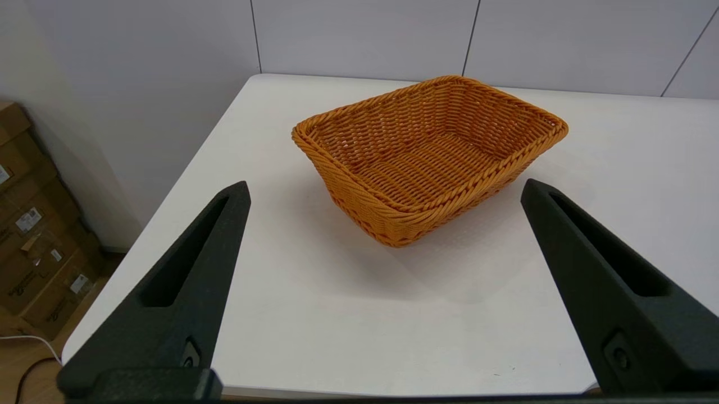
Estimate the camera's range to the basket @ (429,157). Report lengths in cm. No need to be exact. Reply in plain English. From the lens, the basket @ (429,157) is about 51 cm away.
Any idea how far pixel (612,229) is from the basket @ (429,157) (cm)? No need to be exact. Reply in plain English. Taking depth into account, pixel (612,229) and the basket @ (429,157) are 24 cm apart.
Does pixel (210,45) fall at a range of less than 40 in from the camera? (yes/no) yes
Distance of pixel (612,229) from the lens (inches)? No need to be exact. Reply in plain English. The distance between the lens and pixel (612,229) is 17 in.
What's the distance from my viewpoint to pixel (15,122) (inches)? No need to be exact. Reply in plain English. Pixel (15,122) is at a depth of 31 in.
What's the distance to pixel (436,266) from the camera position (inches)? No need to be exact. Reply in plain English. Seen from the camera, pixel (436,266) lies at a depth of 15 in.
